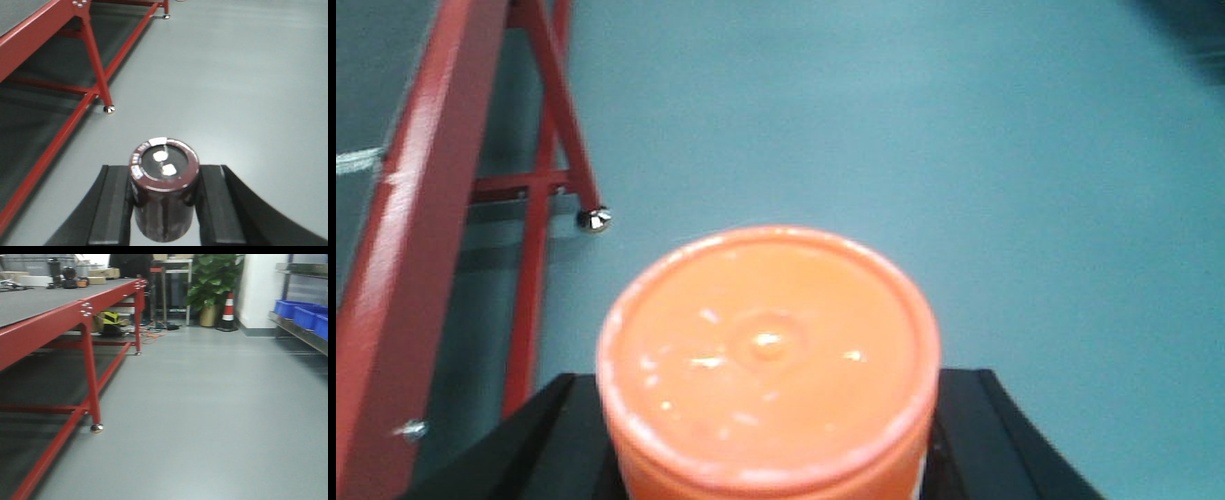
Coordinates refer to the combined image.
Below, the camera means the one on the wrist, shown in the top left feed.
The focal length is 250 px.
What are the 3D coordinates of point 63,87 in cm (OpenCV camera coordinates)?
(-61.7, -16.5, 156.5)

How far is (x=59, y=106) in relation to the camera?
1661mm

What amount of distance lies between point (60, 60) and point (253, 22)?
1.658m

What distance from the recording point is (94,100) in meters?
1.687

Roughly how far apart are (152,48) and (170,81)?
43.3 cm

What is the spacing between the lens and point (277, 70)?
1.782 meters

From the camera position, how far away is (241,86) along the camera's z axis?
169.3 cm

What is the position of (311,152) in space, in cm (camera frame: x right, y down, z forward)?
(76.7, 19.9, 132.8)

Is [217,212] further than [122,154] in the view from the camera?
No

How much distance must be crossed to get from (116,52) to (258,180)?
141.8 centimetres

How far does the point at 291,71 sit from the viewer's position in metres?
1.766

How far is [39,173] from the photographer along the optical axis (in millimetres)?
1216

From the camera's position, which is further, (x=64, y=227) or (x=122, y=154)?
(x=122, y=154)

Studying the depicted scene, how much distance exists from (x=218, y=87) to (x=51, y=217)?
4.001 ft

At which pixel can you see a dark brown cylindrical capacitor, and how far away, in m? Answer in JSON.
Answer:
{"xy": [164, 194], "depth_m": 0.111}

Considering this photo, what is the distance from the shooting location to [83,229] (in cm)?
8.5

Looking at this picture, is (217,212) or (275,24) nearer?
(217,212)

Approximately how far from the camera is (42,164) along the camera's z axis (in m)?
1.220
